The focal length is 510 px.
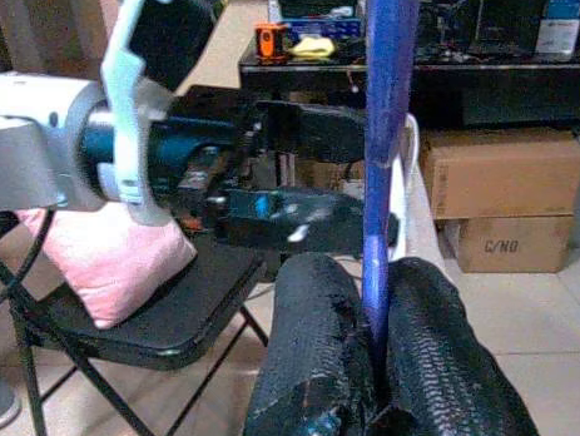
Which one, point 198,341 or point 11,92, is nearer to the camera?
point 11,92

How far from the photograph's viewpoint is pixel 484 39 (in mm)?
1219

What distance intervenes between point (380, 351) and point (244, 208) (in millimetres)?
134

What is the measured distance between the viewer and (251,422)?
60 mm

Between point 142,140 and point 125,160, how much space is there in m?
0.011

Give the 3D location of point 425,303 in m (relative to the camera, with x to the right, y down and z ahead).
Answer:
(0.020, 0.013, 0.072)

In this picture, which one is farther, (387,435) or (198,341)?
(198,341)

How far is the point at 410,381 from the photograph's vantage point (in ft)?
0.202

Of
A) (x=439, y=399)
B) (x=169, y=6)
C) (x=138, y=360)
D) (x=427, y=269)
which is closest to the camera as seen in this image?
(x=439, y=399)

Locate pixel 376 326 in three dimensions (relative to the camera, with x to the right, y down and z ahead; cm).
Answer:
(1.3, 1.6, 7.4)

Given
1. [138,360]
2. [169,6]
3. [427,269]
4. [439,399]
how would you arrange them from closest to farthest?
[439,399], [427,269], [169,6], [138,360]

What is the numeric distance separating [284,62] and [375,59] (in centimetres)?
130.0

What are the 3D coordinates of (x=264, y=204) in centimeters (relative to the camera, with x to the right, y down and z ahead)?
(-0.9, -0.5, 19.9)

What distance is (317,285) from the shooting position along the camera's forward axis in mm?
79

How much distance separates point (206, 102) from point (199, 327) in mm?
694

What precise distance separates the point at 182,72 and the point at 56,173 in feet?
0.272

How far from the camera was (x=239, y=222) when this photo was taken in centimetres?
20.3

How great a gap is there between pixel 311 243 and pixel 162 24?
9.7 centimetres

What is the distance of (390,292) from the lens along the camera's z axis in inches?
3.03

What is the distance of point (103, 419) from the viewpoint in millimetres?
1118

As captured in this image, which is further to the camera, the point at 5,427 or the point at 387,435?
the point at 5,427

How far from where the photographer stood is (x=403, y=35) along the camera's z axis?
67mm

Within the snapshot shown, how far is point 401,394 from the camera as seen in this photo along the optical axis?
61 millimetres
